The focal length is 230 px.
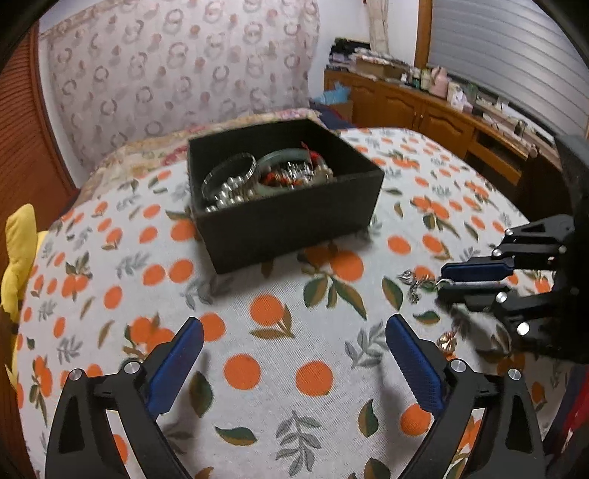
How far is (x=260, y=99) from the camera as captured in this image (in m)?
1.782

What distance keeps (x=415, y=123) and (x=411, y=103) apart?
0.144m

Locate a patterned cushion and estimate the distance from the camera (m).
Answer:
[175, 72], 1.295 m

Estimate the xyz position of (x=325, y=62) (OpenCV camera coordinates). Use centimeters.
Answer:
(29.7, -170.8, 174.5)

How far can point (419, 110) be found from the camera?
45.52 inches

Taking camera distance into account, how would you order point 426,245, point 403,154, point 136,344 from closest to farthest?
point 136,344
point 426,245
point 403,154

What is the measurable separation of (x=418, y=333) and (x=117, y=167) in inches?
48.69

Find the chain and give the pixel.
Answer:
[413,281]

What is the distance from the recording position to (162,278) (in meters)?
0.154

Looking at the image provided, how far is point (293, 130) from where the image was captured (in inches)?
8.94

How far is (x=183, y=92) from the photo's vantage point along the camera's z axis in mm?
1448

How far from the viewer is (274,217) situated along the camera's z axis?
0.457 ft

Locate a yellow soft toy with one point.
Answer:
(20, 261)

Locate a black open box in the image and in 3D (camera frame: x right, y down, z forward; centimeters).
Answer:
(291, 219), at (-0.2, -1.2, 14.7)

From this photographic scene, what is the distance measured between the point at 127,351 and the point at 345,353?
0.143 m

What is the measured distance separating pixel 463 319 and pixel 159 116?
2125 millimetres

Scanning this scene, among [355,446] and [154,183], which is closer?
[355,446]

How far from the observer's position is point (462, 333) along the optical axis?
0.408ft

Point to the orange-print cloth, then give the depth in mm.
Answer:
[280, 374], 113 mm

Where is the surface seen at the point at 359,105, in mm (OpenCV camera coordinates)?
(525, -1101, 1618)

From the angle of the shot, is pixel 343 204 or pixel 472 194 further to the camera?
pixel 472 194

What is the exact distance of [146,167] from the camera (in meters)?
0.866
